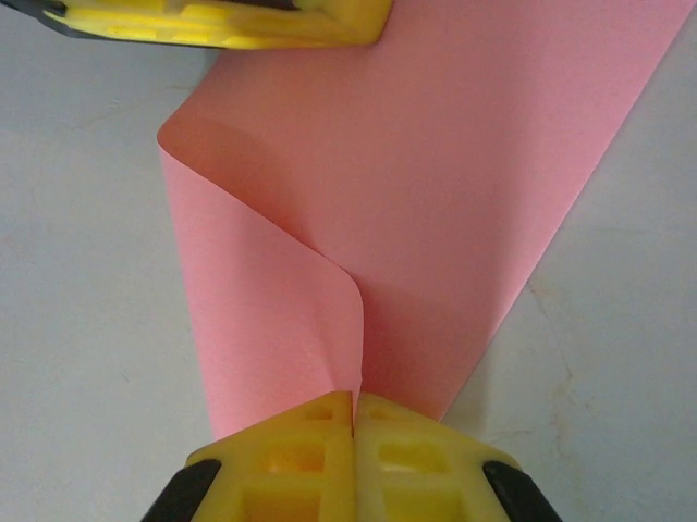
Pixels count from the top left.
### What is the direct line distance between the spot at 539,243 and the paper near 436,163?
27 mm

### camera to the spot at 144,422 distance pls
126 mm

### the depth at the paper near 436,163?
92 mm

